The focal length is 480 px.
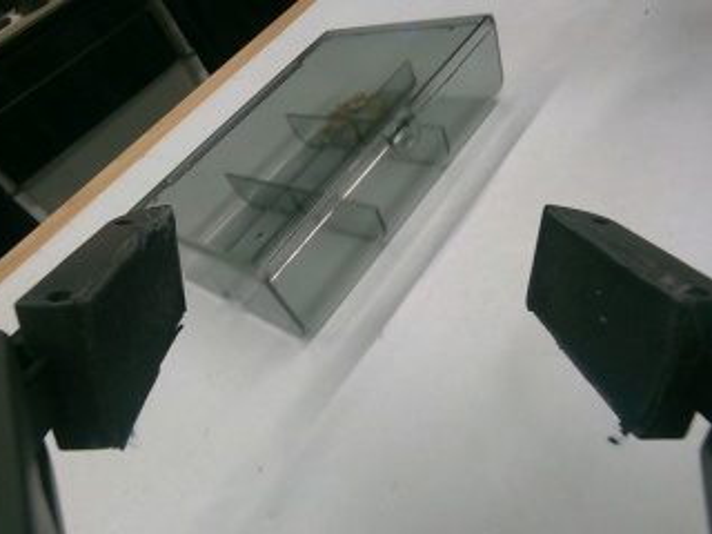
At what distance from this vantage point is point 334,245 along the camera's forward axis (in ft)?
0.68

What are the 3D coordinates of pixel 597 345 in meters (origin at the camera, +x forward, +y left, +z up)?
(0.089, -0.043, -0.014)

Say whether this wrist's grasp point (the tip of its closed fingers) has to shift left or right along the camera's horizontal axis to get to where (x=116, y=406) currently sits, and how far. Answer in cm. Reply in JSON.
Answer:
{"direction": "left", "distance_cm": 3.8}

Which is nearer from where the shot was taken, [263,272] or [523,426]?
[523,426]

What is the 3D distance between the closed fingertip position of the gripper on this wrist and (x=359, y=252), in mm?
115

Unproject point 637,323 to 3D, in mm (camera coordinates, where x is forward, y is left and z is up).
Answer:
(79, -45, -9)

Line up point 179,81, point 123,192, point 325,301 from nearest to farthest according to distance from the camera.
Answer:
point 325,301 < point 123,192 < point 179,81

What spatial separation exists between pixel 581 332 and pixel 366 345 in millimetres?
118

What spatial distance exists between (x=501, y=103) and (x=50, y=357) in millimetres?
276

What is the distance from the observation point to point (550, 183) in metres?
0.23

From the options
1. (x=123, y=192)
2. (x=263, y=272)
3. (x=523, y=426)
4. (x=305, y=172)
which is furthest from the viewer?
(x=123, y=192)

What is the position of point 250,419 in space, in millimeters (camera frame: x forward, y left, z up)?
(197, 44, -63)

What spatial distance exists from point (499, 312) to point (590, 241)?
4.18 inches

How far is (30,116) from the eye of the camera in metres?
1.41

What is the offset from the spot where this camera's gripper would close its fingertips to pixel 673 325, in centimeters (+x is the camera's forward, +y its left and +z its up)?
(-3.5, -4.7, -1.3)

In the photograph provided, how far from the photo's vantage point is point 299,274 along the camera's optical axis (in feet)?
0.64

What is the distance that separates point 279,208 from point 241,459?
0.463 ft

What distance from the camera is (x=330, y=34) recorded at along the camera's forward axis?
32.2 cm

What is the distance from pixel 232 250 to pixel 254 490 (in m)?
0.14

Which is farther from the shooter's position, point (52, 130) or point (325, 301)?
point (52, 130)

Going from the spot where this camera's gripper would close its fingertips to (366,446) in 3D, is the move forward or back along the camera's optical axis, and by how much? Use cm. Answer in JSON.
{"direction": "forward", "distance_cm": 6.5}

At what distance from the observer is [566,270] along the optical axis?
0.314ft

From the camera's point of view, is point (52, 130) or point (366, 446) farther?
point (52, 130)

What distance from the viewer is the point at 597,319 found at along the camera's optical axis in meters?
0.09

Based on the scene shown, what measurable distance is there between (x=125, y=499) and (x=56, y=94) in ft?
5.40

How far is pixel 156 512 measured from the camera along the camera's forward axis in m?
0.18

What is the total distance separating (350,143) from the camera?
0.30 m
